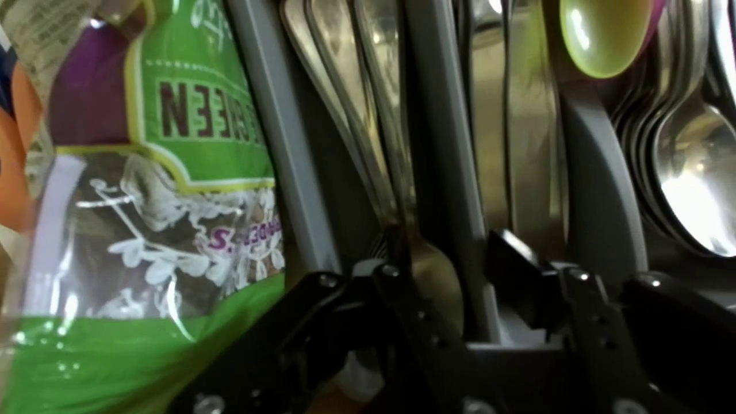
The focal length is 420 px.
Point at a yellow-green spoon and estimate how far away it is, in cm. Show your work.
Location: (604, 37)
Endpoints: (563, 39), (650, 39)
Size in pixels = 650 − 563 = 87 px
True size ≈ 3.2 cm
Depth = focal length × true size ÷ size in pixels = 420 × 3.2 ÷ 87 = 15.4 cm
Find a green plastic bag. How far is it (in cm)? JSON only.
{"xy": [201, 126], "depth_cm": 10.7}
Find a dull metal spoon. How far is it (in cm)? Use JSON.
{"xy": [440, 276], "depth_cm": 18.3}
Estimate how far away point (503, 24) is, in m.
0.167
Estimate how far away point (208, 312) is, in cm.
11.4
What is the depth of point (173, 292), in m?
0.108
